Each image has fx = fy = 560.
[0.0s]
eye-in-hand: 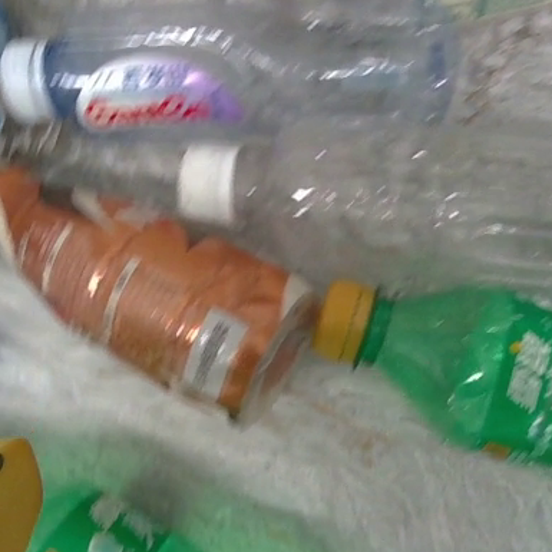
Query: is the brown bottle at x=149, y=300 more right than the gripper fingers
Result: No
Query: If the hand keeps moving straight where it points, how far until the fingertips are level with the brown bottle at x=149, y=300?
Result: 8.7 centimetres
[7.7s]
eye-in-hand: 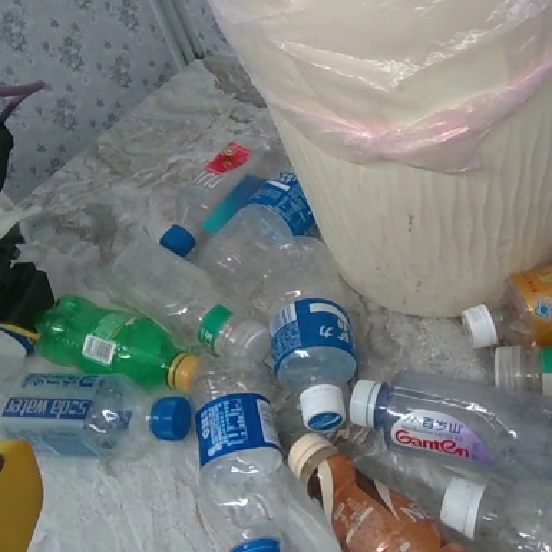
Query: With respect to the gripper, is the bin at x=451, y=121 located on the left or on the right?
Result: Right
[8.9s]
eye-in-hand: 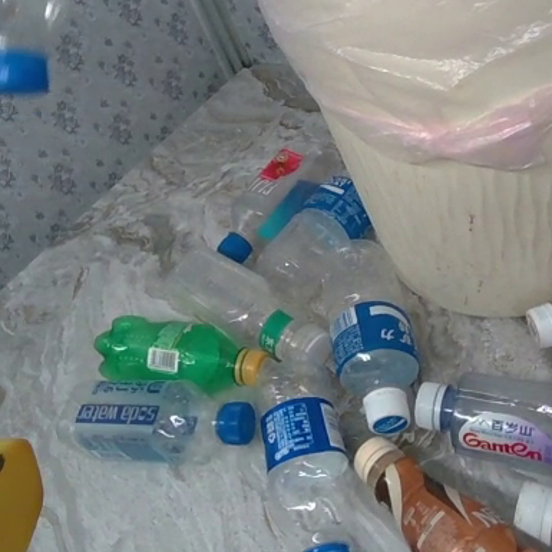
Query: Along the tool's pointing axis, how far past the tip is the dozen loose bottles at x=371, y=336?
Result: 27.0 centimetres
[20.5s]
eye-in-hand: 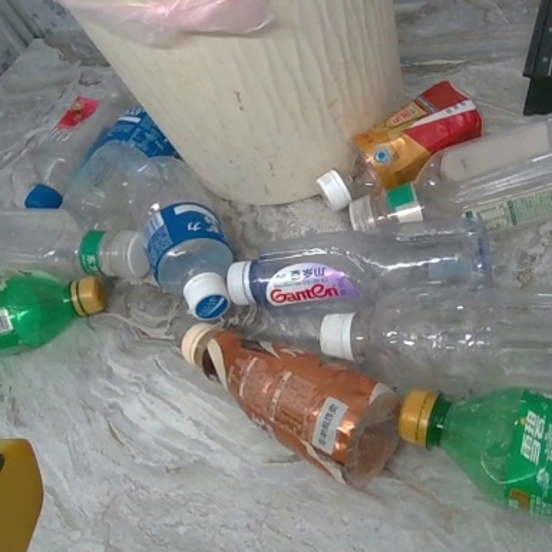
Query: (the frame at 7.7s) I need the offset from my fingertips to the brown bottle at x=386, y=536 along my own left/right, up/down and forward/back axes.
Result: Right 4.2 centimetres, then down 20.2 centimetres, then forward 14.1 centimetres
